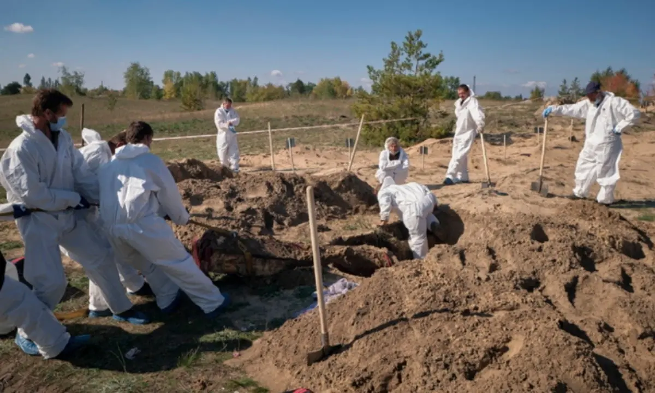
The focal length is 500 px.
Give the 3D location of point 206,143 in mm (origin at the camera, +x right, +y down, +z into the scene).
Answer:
(-5122, -2232, 21078)

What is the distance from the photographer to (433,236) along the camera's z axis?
7180mm

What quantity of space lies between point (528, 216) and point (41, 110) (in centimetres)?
500

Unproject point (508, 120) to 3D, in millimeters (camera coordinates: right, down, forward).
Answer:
(8120, -3417, 22328)

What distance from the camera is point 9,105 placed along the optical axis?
4697 cm

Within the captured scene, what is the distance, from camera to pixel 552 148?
14164mm

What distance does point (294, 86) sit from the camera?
235ft

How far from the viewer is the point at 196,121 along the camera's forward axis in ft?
116

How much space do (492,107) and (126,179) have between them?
29.9 metres

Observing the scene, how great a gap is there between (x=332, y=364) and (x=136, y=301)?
2463 mm

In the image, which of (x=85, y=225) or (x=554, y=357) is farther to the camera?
(x=85, y=225)

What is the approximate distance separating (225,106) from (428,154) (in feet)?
19.1

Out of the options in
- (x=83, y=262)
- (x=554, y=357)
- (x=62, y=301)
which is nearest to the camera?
(x=554, y=357)

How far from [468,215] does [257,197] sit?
318 centimetres

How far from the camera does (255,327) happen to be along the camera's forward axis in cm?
431

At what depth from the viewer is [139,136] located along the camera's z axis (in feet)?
13.9

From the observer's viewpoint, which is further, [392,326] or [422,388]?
[392,326]

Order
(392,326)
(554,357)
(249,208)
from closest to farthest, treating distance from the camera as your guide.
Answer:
(554,357) → (392,326) → (249,208)

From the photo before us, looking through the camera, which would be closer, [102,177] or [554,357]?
[554,357]

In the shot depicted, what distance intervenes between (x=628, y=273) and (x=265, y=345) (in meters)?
3.18

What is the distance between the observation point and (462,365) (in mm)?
3051

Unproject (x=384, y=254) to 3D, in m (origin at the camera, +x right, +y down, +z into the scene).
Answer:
(0.69, 0.69, 6.00)

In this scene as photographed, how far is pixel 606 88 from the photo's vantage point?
34.2m
